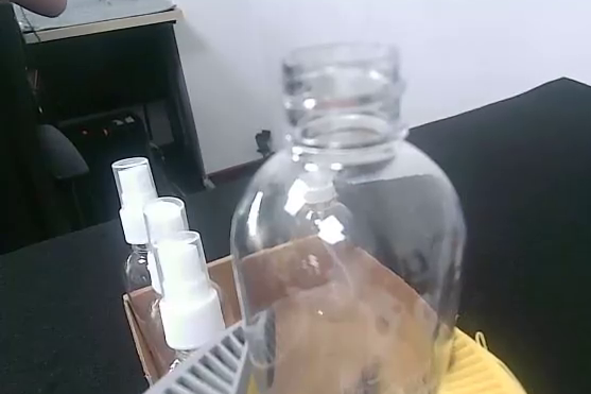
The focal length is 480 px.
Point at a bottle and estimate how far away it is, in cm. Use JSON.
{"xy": [189, 306], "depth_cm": 19.3}
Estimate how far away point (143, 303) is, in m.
0.293
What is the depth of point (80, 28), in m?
1.422
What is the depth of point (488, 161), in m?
0.563
